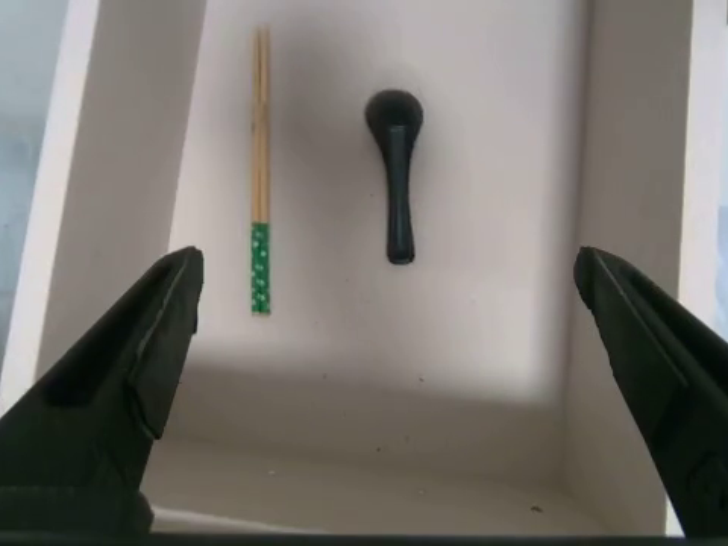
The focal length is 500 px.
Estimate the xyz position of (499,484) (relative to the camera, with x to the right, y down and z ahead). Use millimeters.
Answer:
(104, 162, 378)

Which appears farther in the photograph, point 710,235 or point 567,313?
point 567,313

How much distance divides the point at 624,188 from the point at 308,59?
268 millimetres

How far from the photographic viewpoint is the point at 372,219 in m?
0.41

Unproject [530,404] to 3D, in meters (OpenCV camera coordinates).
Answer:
(0.132, 0.104, 0.393)

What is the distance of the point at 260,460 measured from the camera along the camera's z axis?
14.69 inches

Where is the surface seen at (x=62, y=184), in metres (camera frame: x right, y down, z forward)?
(-0.168, -0.049, 0.270)

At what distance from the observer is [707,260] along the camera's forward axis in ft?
0.83

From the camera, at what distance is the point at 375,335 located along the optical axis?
0.41 metres

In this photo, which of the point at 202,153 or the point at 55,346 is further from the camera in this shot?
the point at 202,153

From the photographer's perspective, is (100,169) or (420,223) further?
(420,223)

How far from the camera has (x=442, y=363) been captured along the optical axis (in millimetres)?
402

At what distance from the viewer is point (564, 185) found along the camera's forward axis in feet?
1.32

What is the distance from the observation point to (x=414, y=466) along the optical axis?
39.0 cm

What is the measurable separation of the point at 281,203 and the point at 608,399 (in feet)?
0.93

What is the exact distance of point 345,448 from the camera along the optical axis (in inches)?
15.53

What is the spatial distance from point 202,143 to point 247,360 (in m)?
0.19

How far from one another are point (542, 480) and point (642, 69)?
0.30 metres

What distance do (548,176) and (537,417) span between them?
0.643ft

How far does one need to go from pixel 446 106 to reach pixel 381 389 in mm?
240

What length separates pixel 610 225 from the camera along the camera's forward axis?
13.25 inches
